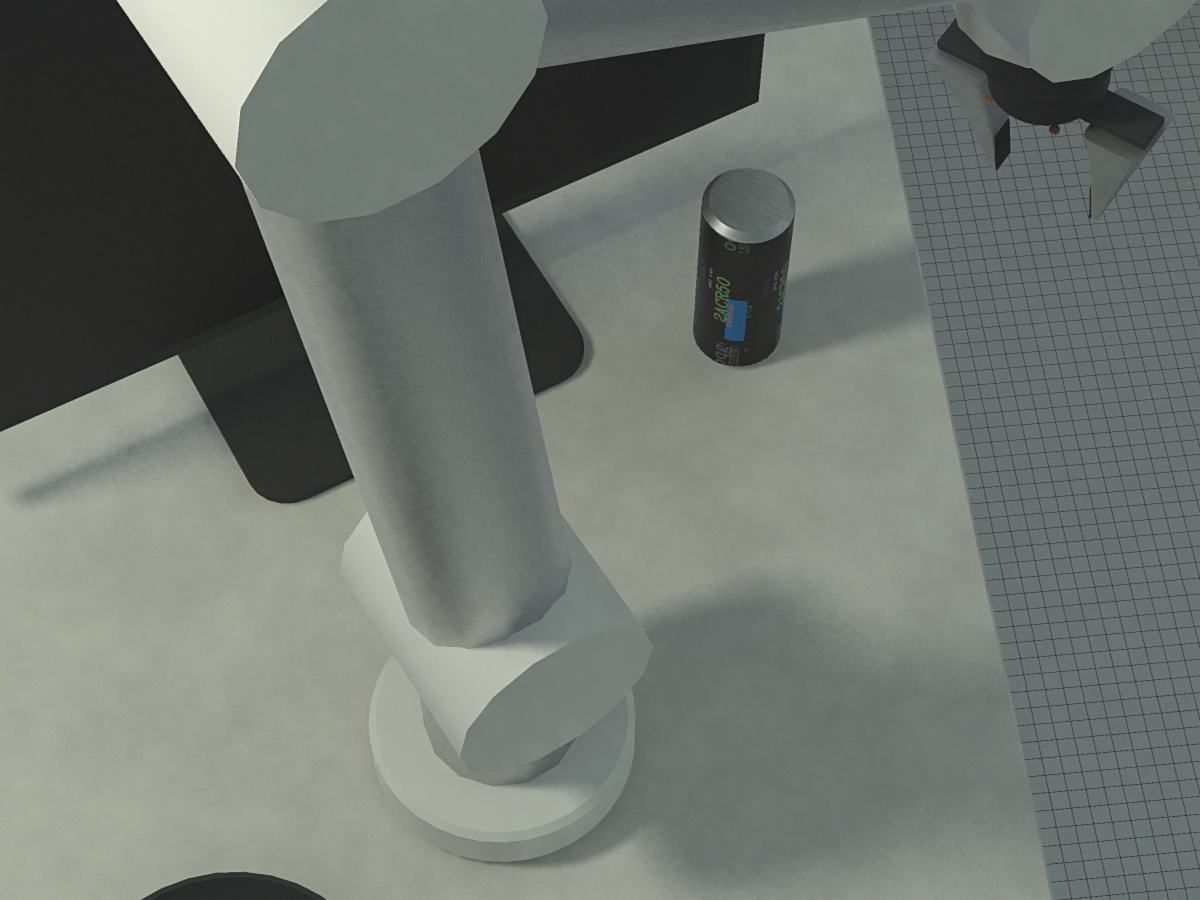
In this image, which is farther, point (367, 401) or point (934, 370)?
point (934, 370)

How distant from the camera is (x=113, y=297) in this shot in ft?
4.261

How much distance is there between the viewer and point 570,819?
4.148ft

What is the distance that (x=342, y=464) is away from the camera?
140.5 centimetres

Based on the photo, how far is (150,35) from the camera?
29.25 inches

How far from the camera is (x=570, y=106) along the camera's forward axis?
137.4 cm

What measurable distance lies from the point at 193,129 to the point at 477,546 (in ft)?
1.045

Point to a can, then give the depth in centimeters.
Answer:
(742, 266), 136.2 centimeters

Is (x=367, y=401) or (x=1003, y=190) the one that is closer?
(x=367, y=401)

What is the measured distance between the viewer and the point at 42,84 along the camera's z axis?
114.6 centimetres

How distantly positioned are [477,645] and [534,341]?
36.1 cm

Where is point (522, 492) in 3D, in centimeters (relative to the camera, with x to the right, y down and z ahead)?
(-3.3, 1.8, 102.9)

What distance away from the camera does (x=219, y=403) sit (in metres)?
1.427

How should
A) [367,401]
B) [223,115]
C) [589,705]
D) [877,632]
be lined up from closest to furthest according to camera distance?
[223,115], [367,401], [589,705], [877,632]

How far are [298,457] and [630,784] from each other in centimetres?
28.0

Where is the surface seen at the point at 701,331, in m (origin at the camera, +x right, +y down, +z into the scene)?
(0.061, -0.071, 1.439)

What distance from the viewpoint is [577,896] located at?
127.6cm

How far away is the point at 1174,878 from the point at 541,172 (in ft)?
3.391
